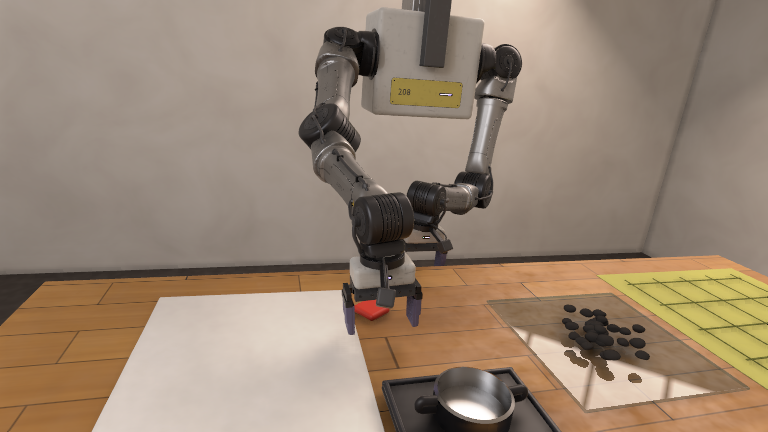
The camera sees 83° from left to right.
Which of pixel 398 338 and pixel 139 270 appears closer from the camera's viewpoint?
pixel 398 338

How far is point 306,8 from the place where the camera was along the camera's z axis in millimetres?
2175

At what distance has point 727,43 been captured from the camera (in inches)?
104.10

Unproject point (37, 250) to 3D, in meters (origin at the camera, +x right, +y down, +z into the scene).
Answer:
(-1.804, 0.180, 2.251)

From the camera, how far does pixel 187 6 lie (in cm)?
205.2

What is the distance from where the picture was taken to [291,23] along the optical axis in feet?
7.158

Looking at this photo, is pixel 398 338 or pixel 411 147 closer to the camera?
pixel 398 338

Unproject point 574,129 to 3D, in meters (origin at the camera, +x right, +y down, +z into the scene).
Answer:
(1.223, -0.555, 2.776)

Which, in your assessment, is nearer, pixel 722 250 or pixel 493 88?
pixel 493 88

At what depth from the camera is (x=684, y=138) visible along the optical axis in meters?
2.924

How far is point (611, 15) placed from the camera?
2.577m

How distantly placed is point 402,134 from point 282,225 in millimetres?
877

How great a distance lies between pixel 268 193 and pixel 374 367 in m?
1.932

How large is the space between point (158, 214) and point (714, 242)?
10.938 feet

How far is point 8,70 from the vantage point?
1.969 m

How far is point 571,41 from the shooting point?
2.572 m

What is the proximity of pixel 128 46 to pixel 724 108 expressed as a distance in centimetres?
336.8

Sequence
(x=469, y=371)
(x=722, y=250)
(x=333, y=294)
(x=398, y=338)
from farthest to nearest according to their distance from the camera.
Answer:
(x=722, y=250) → (x=333, y=294) → (x=398, y=338) → (x=469, y=371)

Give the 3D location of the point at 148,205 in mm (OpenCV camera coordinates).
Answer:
(-1257, -56, 2309)

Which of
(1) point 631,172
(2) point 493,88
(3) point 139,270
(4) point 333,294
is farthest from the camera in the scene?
(1) point 631,172

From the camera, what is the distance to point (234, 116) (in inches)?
89.11

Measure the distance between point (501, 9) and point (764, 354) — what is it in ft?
7.083

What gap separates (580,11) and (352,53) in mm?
2046
